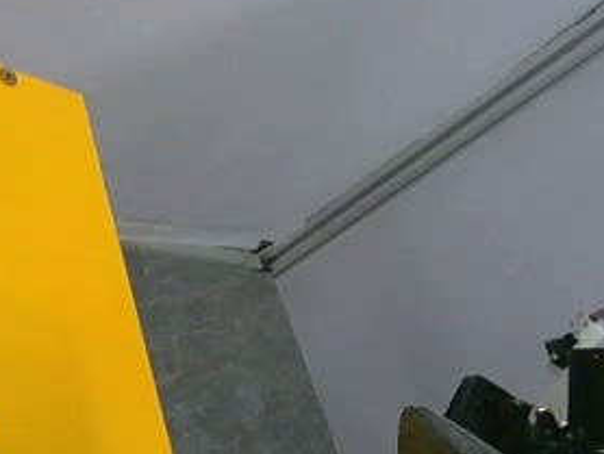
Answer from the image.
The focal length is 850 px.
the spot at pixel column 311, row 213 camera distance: 104.4 centimeters
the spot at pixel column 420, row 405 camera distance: 95.8 centimeters
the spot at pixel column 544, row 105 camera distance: 91.7 centimeters
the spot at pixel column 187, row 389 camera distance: 82.4 centimeters
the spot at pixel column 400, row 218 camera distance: 100.2 centimeters
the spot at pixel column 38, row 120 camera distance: 31.6 centimeters
